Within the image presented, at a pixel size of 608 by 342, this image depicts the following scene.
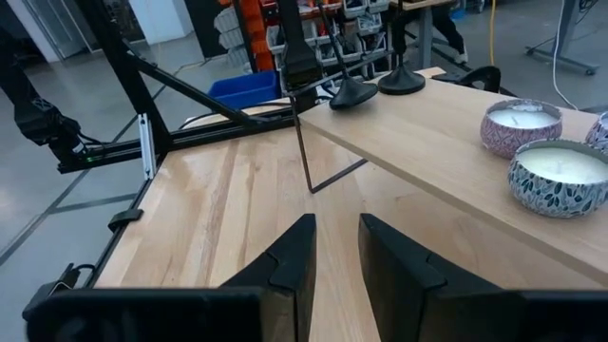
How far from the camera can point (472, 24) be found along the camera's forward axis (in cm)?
386.8

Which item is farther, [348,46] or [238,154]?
[348,46]

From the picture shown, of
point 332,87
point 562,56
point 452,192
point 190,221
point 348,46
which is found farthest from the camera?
point 562,56

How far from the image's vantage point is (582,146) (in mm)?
224

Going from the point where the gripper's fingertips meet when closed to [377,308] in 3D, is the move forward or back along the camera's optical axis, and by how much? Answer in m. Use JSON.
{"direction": "back", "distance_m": 0.024}

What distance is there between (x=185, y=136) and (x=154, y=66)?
0.615ft

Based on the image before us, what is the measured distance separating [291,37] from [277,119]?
18.8 centimetres

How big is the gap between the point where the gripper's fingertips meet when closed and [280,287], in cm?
5.3

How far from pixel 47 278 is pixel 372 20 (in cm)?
253.3

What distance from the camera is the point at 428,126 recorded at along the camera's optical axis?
13.88 inches

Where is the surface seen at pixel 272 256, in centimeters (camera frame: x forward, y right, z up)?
(7.2, -0.8, -2.0)

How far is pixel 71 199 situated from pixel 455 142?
2811 mm

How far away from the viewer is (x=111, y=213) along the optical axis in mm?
2074

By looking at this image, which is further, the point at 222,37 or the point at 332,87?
the point at 222,37

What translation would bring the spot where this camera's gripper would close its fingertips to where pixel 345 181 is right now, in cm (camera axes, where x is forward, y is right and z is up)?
(42.7, 5.9, 0.4)

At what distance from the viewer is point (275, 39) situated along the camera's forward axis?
2576 millimetres

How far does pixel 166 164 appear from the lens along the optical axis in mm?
707

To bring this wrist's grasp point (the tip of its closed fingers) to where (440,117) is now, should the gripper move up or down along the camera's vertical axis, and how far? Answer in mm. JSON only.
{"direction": "up", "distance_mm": 85}

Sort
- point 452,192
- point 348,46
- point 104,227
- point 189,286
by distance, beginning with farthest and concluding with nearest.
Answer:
point 348,46, point 104,227, point 189,286, point 452,192

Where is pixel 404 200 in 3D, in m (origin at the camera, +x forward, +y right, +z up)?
(0.471, 0.151, -0.042)

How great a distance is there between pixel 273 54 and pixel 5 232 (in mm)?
2365

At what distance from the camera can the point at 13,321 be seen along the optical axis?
58.31 inches

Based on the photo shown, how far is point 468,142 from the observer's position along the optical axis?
1.031 ft

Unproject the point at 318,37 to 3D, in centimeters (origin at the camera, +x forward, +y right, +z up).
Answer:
(223.3, 9.7, 99.0)

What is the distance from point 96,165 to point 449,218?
81.4 cm

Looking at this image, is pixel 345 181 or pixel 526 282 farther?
pixel 345 181

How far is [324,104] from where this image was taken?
453mm
